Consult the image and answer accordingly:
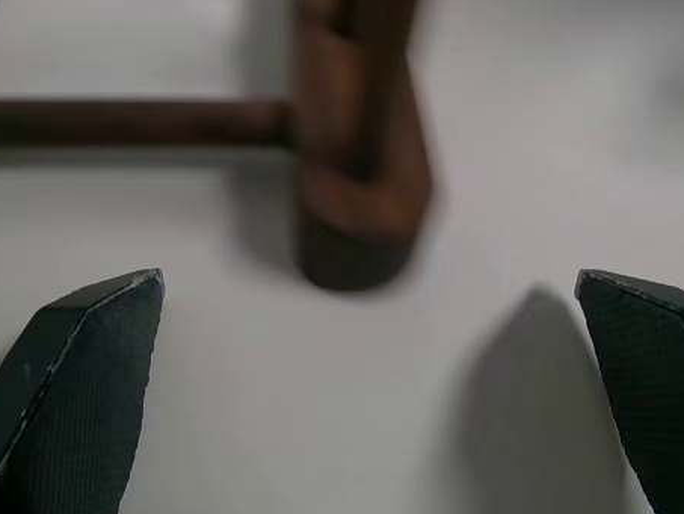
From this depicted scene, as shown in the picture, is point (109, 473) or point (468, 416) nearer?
point (109, 473)

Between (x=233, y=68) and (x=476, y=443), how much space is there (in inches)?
3.77

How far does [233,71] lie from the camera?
136 mm

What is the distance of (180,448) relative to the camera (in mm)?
91

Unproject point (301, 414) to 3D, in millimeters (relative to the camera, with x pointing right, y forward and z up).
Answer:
(-7, 96, -25)

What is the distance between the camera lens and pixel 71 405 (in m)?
0.067

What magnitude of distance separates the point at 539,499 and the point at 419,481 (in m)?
0.019

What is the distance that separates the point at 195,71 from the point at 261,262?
0.176ft

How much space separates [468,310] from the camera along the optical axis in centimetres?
10.9

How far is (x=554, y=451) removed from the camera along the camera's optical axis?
97mm

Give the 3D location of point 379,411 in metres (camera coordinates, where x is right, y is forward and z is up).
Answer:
(0.006, 0.098, -0.025)

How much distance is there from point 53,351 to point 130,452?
0.027m

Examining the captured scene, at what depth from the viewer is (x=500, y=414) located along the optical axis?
100 mm

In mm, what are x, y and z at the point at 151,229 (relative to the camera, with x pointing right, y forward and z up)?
(-36, 111, 5)

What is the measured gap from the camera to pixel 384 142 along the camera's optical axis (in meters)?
0.093

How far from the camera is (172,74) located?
13.4 centimetres

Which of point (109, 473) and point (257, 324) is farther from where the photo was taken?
point (257, 324)

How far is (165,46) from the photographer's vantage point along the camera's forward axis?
0.140 meters

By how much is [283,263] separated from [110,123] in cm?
4.4

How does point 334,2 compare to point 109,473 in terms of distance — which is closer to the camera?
point 109,473
